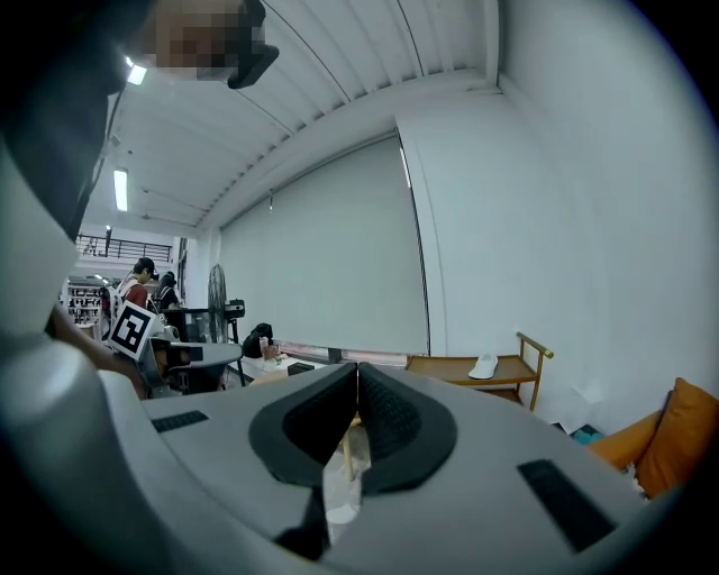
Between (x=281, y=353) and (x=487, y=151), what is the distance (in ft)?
9.12

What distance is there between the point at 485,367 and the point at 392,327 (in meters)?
0.68

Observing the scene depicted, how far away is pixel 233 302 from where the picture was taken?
3.967ft

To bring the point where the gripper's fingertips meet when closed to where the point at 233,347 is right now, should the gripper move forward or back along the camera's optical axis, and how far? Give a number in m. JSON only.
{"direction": "forward", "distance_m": 0.093}

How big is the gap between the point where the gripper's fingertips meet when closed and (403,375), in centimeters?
3.8

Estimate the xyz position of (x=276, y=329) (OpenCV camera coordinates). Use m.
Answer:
(-0.951, 0.537, 1.802)

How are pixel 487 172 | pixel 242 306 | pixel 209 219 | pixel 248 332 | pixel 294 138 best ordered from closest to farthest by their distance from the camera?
1. pixel 487 172
2. pixel 242 306
3. pixel 294 138
4. pixel 248 332
5. pixel 209 219

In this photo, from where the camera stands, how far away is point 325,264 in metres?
1.52

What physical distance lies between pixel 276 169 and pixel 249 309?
1.83 metres

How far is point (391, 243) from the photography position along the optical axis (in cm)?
126.4

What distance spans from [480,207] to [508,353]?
0.91m

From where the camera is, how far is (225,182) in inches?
77.15

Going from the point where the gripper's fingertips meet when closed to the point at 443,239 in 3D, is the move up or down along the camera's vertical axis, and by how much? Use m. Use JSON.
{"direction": "up", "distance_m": 0.322}

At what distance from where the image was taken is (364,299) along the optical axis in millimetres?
1339

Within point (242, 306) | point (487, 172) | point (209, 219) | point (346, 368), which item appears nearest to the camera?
point (346, 368)

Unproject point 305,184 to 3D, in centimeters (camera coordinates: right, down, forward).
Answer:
(-61.6, -110.9, 171.2)

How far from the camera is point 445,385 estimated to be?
0.07 meters

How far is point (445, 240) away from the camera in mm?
972

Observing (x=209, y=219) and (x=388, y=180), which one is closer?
(x=388, y=180)

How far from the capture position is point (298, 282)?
166.1 centimetres

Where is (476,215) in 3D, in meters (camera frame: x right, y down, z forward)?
(0.722, -0.419, 0.885)

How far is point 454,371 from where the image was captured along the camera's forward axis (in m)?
0.73

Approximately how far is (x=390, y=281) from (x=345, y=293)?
398 mm

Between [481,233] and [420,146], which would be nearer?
[481,233]

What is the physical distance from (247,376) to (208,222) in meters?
2.89

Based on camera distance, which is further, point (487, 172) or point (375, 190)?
point (375, 190)

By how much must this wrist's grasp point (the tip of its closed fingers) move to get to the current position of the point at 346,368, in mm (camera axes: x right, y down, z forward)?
(-1, 0, -9)
